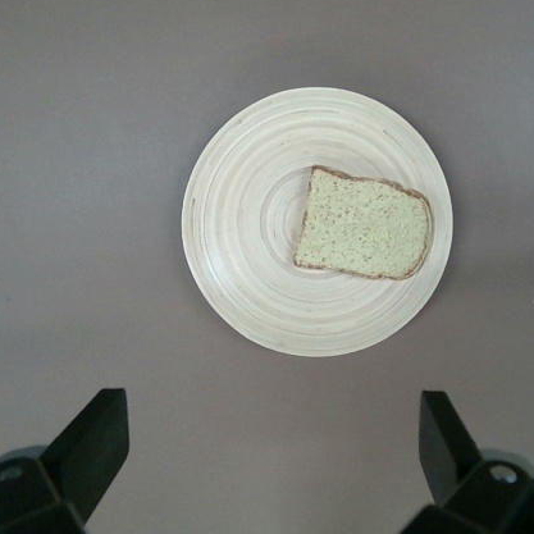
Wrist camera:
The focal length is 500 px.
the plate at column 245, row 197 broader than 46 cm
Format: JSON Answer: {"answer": false}
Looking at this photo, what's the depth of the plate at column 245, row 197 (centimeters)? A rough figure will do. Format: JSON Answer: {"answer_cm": 58}
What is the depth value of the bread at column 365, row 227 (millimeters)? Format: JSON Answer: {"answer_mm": 554}
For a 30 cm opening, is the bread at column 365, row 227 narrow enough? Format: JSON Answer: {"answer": true}
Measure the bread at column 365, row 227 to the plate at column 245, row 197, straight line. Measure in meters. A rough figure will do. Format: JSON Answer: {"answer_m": 0.14}
